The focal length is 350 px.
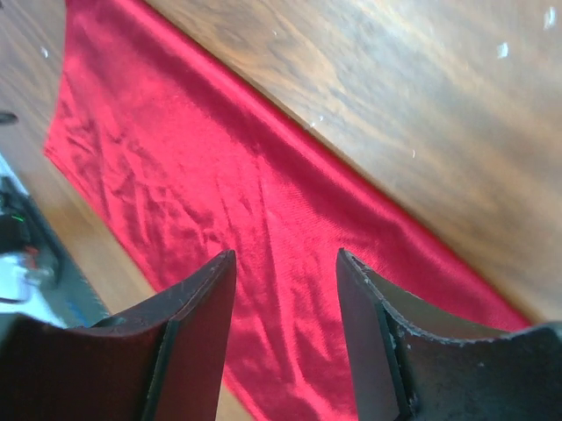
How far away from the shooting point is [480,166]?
172 millimetres

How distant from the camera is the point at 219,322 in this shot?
0.11m

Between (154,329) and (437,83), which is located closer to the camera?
(154,329)

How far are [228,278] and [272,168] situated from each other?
0.13 meters

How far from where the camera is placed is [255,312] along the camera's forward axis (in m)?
0.28

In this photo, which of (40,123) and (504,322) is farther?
(40,123)

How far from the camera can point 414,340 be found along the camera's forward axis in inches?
2.33

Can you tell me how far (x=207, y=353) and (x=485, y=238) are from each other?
0.15 metres

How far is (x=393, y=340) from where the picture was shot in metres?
0.07

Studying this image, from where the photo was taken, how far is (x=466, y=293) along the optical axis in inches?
7.32

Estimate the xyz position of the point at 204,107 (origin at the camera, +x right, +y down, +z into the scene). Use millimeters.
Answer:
(-67, -87, 274)

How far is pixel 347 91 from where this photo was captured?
8.08 inches

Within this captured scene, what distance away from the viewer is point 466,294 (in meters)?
0.19

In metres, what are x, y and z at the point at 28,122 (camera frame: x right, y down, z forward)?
(-0.364, -0.131, 0.478)

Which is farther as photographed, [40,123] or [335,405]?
[40,123]

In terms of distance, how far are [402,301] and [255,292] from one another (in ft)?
0.65

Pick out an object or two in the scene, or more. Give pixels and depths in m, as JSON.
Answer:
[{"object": "cloth", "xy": [176, 175], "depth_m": 0.310}]

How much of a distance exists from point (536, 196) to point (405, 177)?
0.06 m
